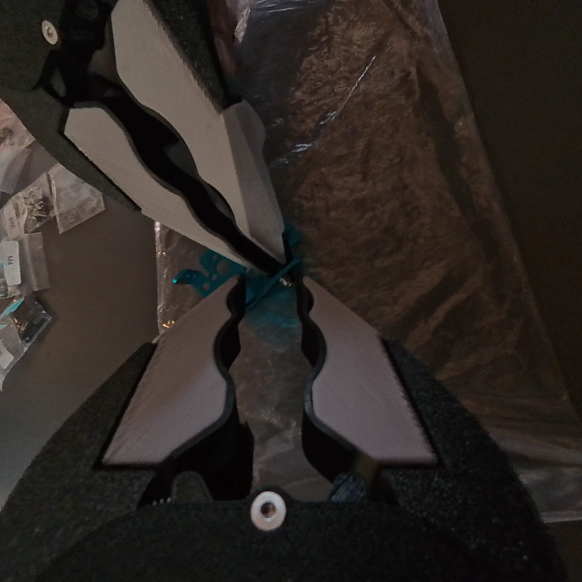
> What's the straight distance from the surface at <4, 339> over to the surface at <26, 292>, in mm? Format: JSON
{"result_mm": 35}
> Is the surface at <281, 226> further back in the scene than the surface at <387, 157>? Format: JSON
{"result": false}
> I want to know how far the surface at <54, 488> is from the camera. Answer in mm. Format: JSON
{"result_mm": 53}
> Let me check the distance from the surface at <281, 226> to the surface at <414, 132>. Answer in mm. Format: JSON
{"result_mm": 86}
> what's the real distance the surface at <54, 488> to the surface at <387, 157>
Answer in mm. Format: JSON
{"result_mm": 175}
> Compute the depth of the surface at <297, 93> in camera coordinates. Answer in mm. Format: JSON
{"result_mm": 186}
